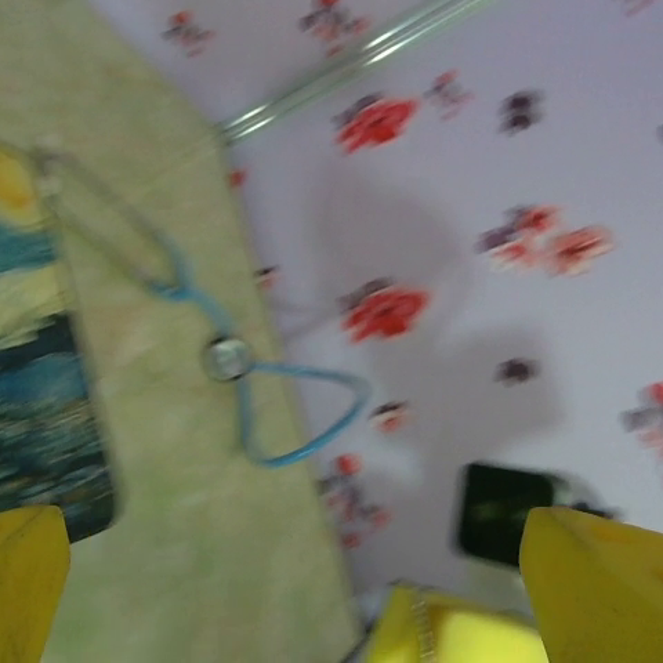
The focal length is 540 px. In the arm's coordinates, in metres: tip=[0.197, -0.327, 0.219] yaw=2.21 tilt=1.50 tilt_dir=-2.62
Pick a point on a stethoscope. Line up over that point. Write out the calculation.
Stethoscope: pixel (227, 358)
Going straight down, the gripper lands: left of the image
Error right in the image ≈ 0.196 m
Error up in the image ≈ 0.349 m
Image right, in the arm's axes = (cos(yaw), sin(yaw)) = (cos(2.21), sin(2.21)) = (-0.597, 0.803)
Image up, in the arm's axes = (-sin(yaw), cos(yaw)) = (-0.803, -0.597)
Move = error right · image right + error up · image up = 0.196 · (-0.597, 0.803) + 0.349 · (-0.803, -0.597) = (-0.397, -0.051) m
Goal = tip + move = (0.197, -0.327) + (-0.397, -0.051) = (-0.200, -0.378) m
Distance to move = √((-0.397)² + (-0.051)²) = 0.400 m
Lined up before the move (within 0.02 m)? 0.400 ≥ 0.02, so no
